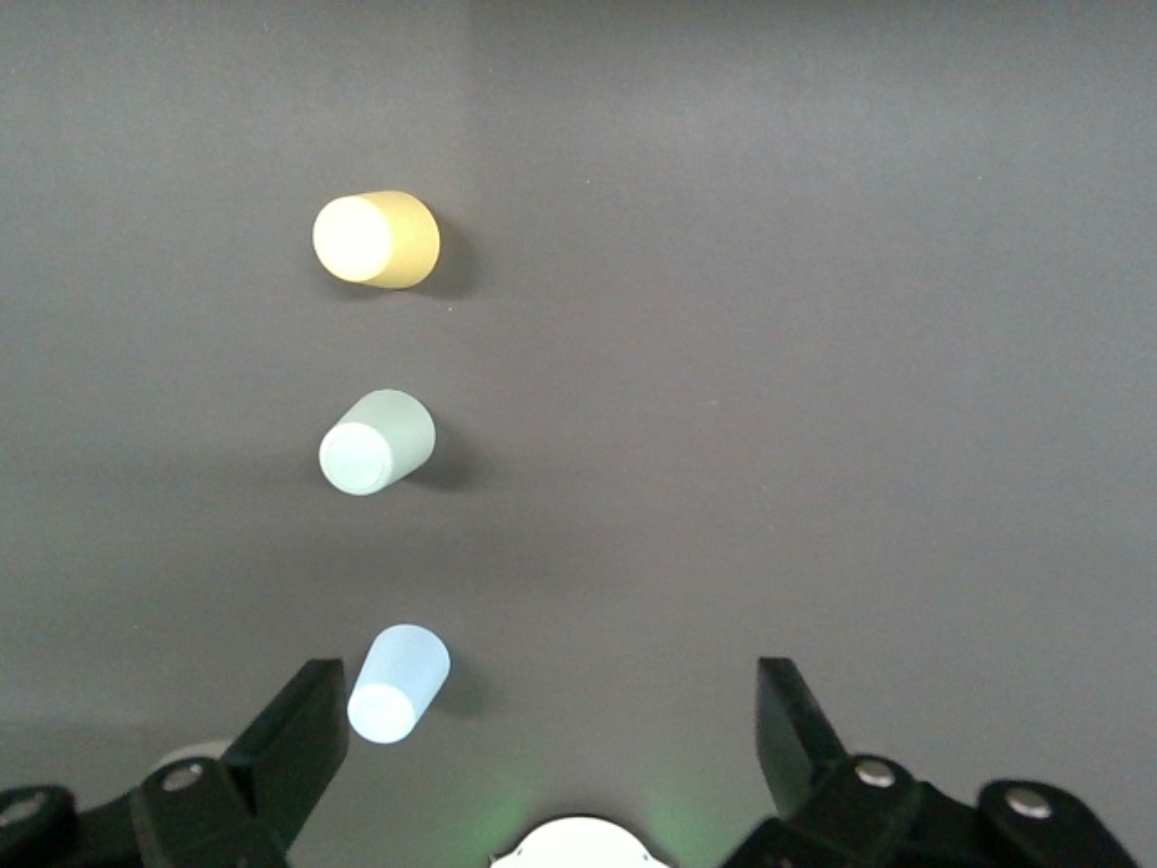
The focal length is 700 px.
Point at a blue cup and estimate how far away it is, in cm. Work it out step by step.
Location: (400, 680)
Opposite edges: (370, 739), (426, 628)
Apparent size = √((426 − 370)² + (739 − 628)²) = 124 px
True size ≈ 10.7 cm
Depth = focal length × true size / apparent size = 700 × 10.7 / 124 = 60.4 cm
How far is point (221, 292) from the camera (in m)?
0.576
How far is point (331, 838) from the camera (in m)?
0.719
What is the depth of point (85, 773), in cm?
71.0
